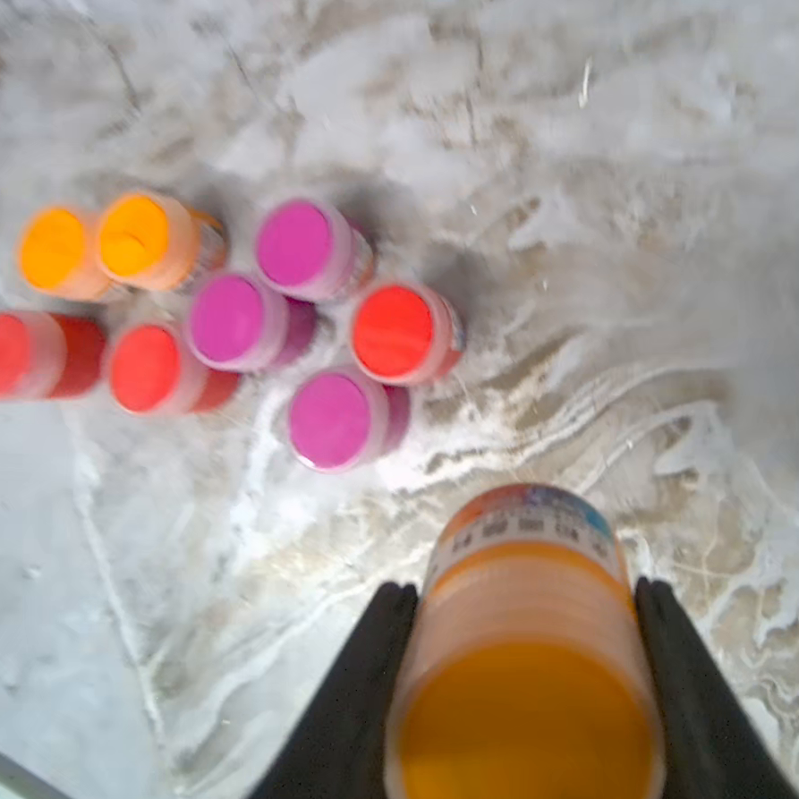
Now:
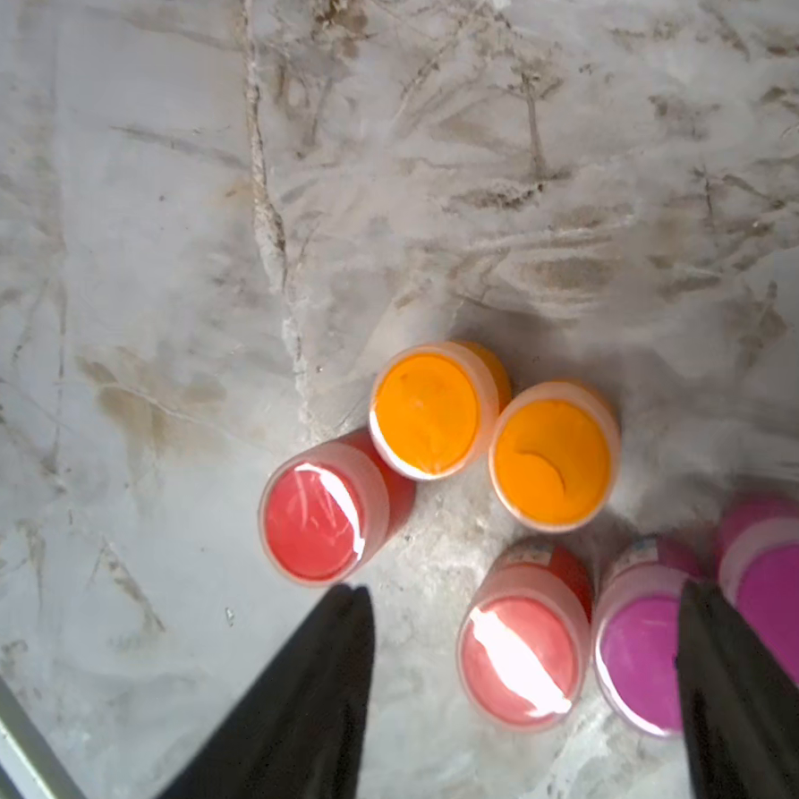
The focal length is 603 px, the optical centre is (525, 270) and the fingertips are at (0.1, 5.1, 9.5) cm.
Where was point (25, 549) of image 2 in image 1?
out of view
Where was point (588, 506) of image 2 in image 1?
[160, 251]
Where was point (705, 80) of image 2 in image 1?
out of view
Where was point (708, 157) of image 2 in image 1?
[232, 41]
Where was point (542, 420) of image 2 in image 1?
[125, 215]
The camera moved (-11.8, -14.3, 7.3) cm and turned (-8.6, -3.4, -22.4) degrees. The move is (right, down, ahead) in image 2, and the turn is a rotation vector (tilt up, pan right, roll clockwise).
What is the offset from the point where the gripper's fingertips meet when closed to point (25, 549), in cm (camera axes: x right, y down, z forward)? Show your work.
Same point in image 1: out of view, so can't triangulate
Estimated depth ≈ 21.6 cm
Right of the camera ≈ -18.0 cm
Down from the camera ≈ 9.4 cm
From the fingertips = (right, down, depth) - fingertips = (-18.0, 9.4, 21.6) - (0.1, 5.1, 9.5) = (-18.1, 4.3, 12.1) cm
Between the fingers? no
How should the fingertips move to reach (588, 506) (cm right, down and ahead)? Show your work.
Same point in image 1: (160, 251)
Lens distortion: small
With the camera's turn undone = (160, 251) rotated by (8.6, 3.4, 22.4) degrees = (247, 32)
Shift in y = 32 - 506 = -474 px
Pixels from centre = 32 - 270 = -238 px
Depth = (focal length · move down - pixels from centre · move ahead) / shift = (603 · (-14.3) - (-238) · 7.3) / (-474) = (-8622.9 - (-1737.4)) / (-474) = -6885.5 / (-474) = 14.5 cm
Right of the camera ≈ 1.5 cm
Down from the camera ≈ 5.3 cm
From the fingertips = (right, down, depth) - fingertips = (1.5, 5.3, 14.5) - (0.1, 5.1, 9.5) = (1.4, 0.2, 5.0) cm
Between the fingers? no
